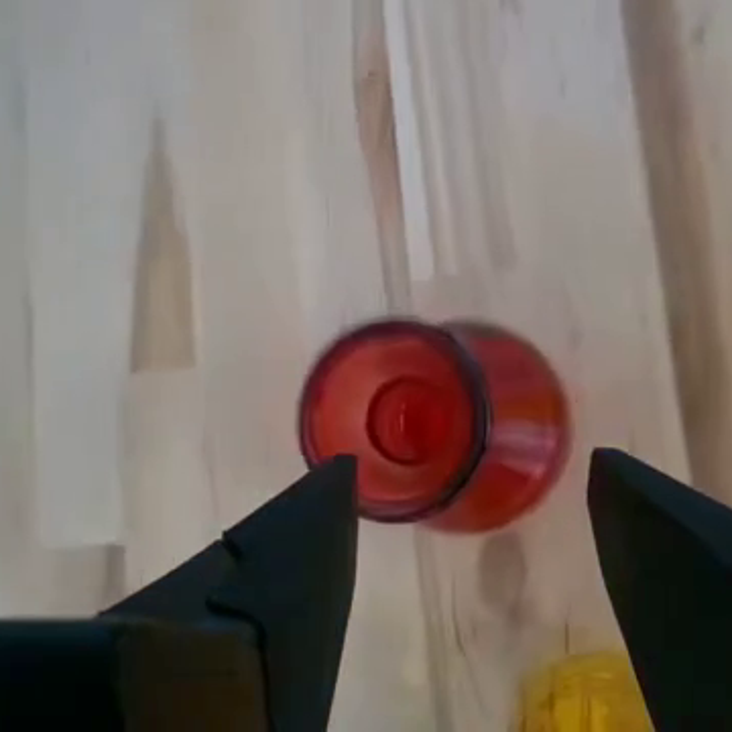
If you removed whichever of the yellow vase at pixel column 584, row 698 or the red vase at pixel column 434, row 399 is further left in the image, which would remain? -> the yellow vase
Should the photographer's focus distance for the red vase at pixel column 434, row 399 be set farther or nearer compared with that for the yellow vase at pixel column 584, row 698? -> nearer
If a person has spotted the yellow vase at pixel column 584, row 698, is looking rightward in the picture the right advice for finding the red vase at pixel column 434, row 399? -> no
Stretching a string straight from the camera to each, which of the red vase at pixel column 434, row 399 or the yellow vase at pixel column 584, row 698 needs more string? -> the yellow vase
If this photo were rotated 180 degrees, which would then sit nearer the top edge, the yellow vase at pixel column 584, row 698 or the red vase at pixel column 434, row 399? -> the yellow vase
